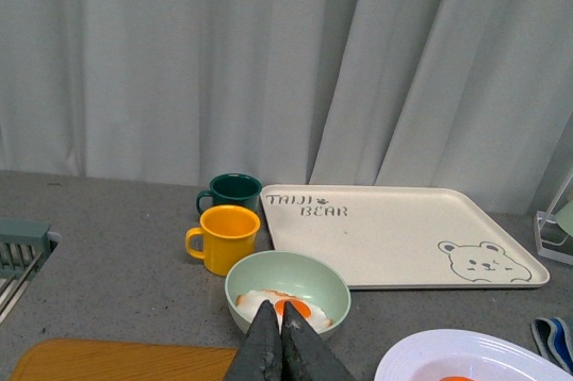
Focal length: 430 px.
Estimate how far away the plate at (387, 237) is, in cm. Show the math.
Actual span: about 38.1 cm
Edge pixels: (272, 237), (510, 237)
Apparent span = 510 - 272 = 238 px
Distance from the camera = focal length * actual span / apparent span = 430 * 38.1 / 238 = 68.8 cm
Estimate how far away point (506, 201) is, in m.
0.751
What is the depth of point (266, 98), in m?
0.684
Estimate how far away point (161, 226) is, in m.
0.661
